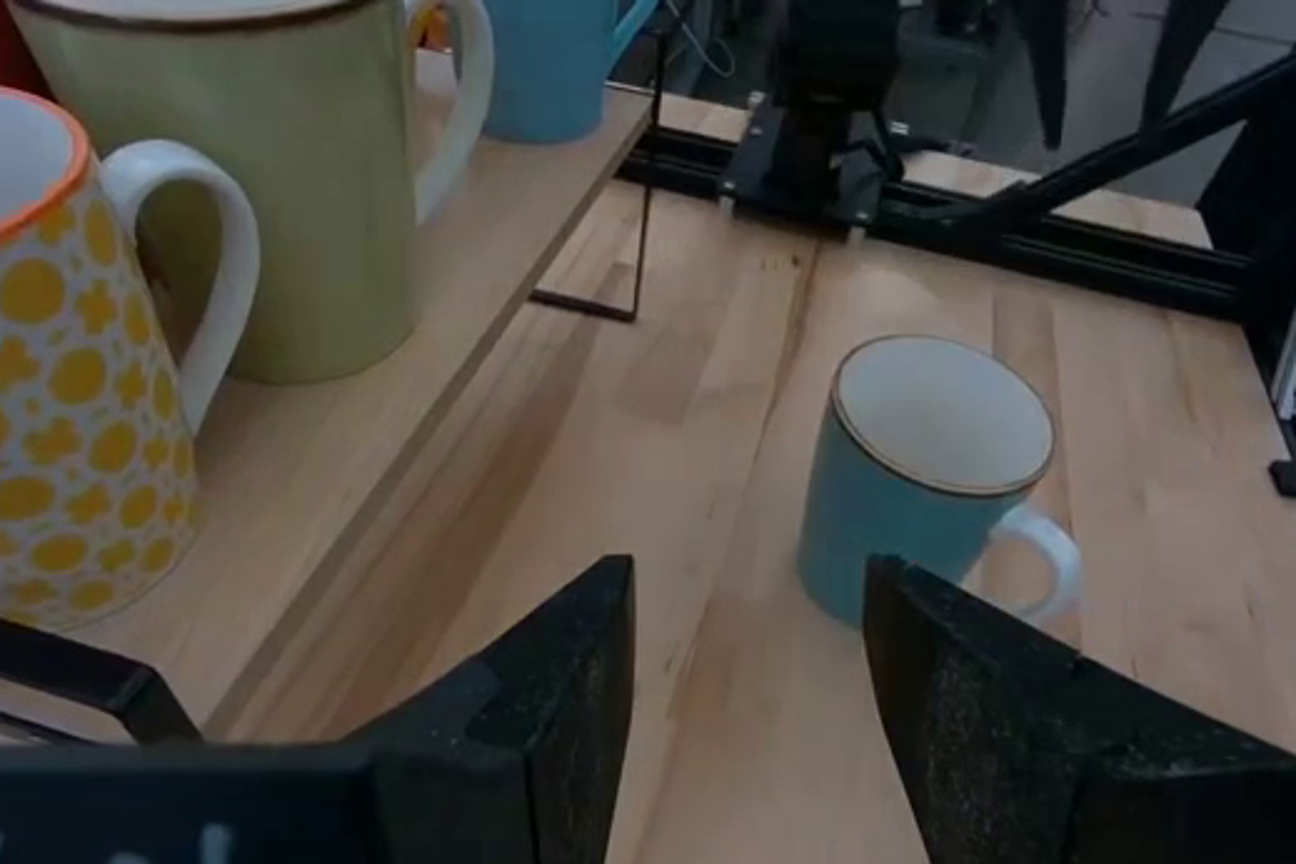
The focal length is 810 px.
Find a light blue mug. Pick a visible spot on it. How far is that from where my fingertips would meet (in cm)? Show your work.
Where the fingertips would meet: at (762, 598), depth ~ 11.0 cm
Light blue mug: at (930, 488), depth ~ 31.8 cm
Forward = object depth - fingertip depth = 31.8 - 11.0 = 20.8 cm
Right of the fingertips ~ 8.5 cm
Down from the fingertips ~ -0.7 cm
Distance = sqrt(forward**2 + right**2 + down**2) = sqrt(20.8**2 + 8.5**2 + (-0.7)**2) = 22.5 cm
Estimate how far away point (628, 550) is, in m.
0.419
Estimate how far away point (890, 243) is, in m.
0.657
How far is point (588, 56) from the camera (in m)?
0.383
